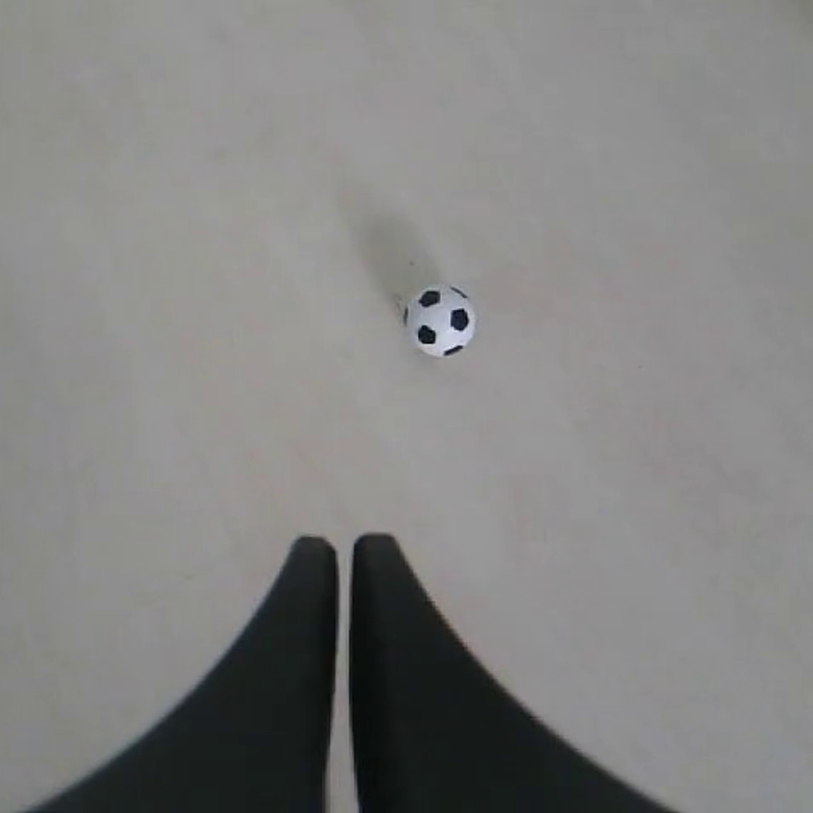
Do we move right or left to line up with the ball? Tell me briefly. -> Right, no doubt.
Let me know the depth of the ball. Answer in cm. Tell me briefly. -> It's 39.7 cm away.
